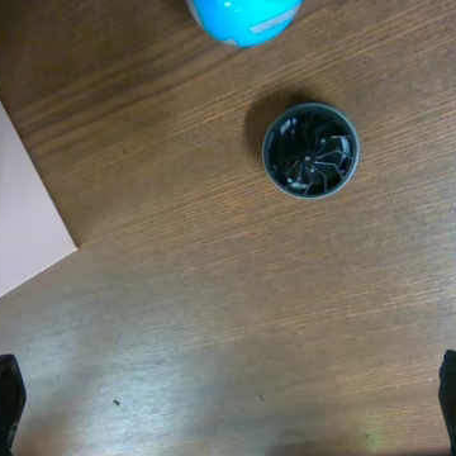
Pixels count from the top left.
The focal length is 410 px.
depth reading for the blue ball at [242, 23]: 19 cm
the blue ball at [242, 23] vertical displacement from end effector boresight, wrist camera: up by 8 cm
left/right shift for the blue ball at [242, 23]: right by 1 cm
